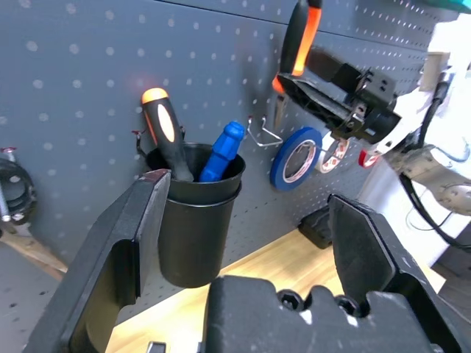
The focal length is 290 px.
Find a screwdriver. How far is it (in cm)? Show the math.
Location: (160, 118)
Edge pixels: (153, 141), (180, 132)
Apparent size = sqrt((180 - 153)^2 + (141 - 132)^2) = 28 px
Physical size: about 2.4 cm
Depth = focal length * physical size / apparent size = 290 * 2.4 / 28 = 24.9 cm
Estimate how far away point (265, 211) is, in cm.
52.7
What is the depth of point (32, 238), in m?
0.223
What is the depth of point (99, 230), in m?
0.078
